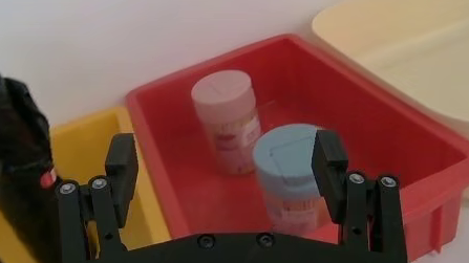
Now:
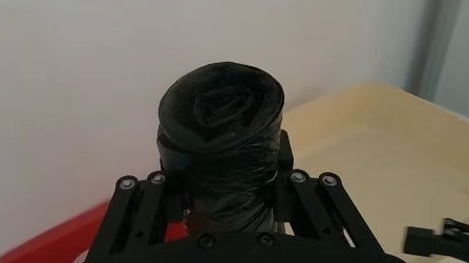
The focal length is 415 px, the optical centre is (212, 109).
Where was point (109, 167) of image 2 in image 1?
[232, 10]
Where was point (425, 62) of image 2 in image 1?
out of view
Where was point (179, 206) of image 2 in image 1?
moved
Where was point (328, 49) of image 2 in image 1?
out of view
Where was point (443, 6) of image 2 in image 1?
out of view
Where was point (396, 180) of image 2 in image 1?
out of view
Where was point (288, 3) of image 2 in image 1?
out of view
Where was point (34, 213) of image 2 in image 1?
[160, 48]
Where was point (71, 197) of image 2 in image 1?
[195, 38]
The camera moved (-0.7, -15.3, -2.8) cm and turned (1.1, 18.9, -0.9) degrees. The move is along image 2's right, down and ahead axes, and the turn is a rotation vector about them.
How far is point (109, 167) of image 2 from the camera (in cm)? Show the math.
In image 1: (232, 10)
Lens distortion: small
Without the rotation = (232, 10) rotated by (-1.1, -18.9, 0.9) degrees = (94, 14)
Shift in y = 14 − 167 = -153 px
Pixels from centre = 14 − 109 = -95 px
Depth = (focal length × move down − pixels from centre × move ahead) ÷ shift = (415 × (-15.3) − (-95) × (-2.8)) ÷ (-153) = (-6349.5 − 266) ÷ (-153) = -6615.5 ÷ (-153) = 43.2 cm
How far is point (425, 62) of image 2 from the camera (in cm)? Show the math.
In image 1: out of view, so can't triangulate
Estimated depth ≈ 86.3 cm
